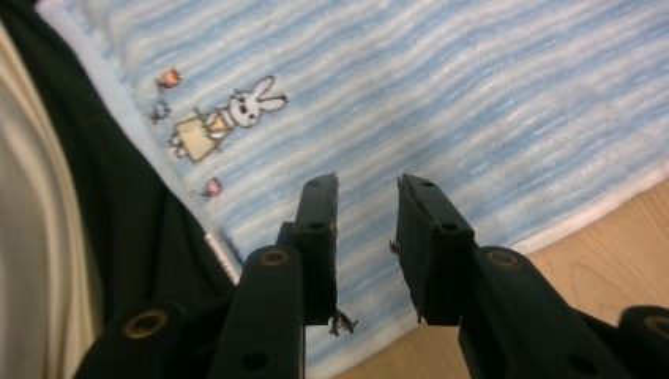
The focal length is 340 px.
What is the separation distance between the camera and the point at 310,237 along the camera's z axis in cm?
7.6

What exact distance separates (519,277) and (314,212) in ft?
0.150

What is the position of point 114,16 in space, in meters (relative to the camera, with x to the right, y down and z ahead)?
(-0.119, -0.095, 0.185)

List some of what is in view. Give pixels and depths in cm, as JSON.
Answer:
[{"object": "towel", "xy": [441, 95], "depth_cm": 17.6}, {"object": "rabbit", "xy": [229, 111], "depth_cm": 17.3}]

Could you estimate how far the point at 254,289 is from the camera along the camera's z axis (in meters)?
0.063

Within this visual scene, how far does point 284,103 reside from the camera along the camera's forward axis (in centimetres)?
17.4

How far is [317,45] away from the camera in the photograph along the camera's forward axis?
179 millimetres

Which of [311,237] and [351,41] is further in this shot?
[351,41]

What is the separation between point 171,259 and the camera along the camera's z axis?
7.21 inches

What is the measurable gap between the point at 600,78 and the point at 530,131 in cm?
5.0

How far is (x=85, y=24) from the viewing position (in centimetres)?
19.4

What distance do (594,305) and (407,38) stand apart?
0.524 ft

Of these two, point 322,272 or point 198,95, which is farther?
point 198,95

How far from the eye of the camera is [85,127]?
18.6 cm

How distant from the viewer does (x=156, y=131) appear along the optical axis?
177 millimetres

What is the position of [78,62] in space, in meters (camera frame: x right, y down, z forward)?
(-0.146, -0.073, 0.194)

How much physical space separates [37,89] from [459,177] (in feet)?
0.753
